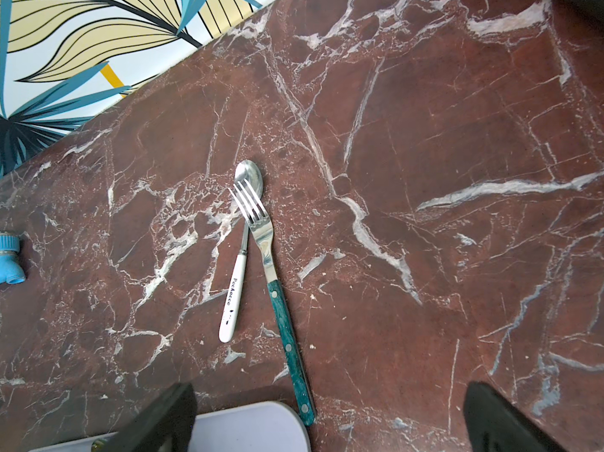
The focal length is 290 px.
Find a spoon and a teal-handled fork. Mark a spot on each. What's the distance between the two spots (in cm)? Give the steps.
Spoon: at (246, 172), depth ≈ 30.8 cm
Teal-handled fork: at (246, 199), depth ≈ 30.1 cm
Gap across the image ≈ 2.8 cm
Depth gap = 30.8 - 30.1 = 0.7 cm
Total distance = √(gap across the image² + depth gap²) = √(2.8² + 0.7²) = 2.9 cm
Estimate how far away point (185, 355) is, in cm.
30.1
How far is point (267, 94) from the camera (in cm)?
34.7
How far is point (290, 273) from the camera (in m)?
0.279
